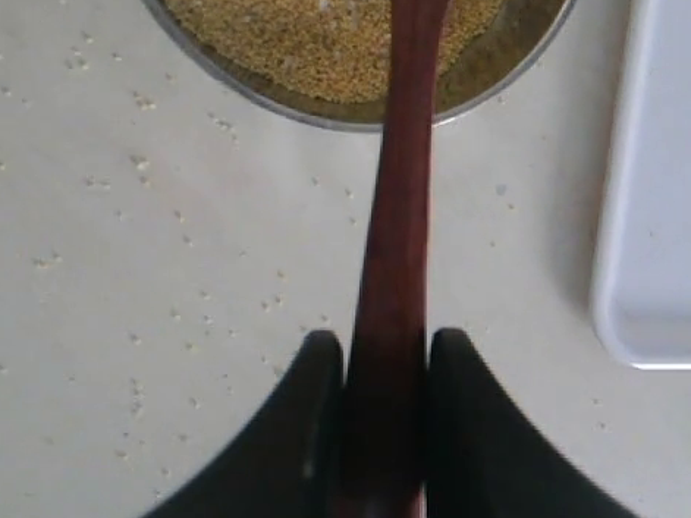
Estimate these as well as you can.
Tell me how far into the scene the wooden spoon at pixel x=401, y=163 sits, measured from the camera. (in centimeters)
About 10.7 centimeters
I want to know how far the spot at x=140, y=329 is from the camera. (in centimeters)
About 26.0 centimeters
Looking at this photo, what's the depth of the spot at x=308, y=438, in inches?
About 3.4 inches
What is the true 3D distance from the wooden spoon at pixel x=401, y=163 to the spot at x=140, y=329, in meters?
About 0.176 meters
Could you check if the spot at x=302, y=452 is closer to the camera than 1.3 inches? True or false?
False
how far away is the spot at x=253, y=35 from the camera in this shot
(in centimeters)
About 20.5 centimeters
